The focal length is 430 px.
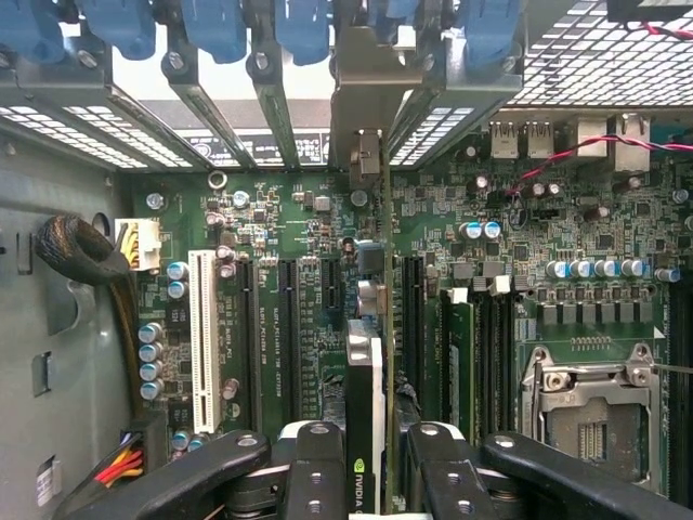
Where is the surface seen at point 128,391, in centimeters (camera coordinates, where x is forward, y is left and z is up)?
(20.9, 10.7, -6.3)

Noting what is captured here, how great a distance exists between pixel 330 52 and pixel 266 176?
0.11 m

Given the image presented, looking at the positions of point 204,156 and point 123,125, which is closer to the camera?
point 123,125

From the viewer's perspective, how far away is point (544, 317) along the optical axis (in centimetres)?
21.7

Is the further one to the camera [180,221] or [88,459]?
[180,221]

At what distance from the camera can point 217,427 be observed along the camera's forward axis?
8.31 inches

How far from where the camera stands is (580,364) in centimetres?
22.2

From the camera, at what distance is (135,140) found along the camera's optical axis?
15.0 centimetres

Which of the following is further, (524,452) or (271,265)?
(271,265)

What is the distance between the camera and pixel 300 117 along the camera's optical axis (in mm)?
214

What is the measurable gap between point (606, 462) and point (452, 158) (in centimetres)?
17.9

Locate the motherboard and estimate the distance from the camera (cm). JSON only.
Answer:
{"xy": [606, 216], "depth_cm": 21.8}

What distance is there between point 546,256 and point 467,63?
0.474ft

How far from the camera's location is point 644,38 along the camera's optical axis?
12.3 cm

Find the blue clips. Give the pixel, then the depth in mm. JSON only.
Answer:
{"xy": [211, 26], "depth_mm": 89}

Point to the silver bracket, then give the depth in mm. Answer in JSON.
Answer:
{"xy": [368, 103], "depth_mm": 116}

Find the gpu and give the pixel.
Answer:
(365, 374)

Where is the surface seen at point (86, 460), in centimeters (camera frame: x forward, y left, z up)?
(17.4, 10.7, -8.1)

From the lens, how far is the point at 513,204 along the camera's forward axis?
0.712ft

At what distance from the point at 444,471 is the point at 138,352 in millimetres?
170

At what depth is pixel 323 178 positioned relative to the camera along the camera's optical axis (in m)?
0.21
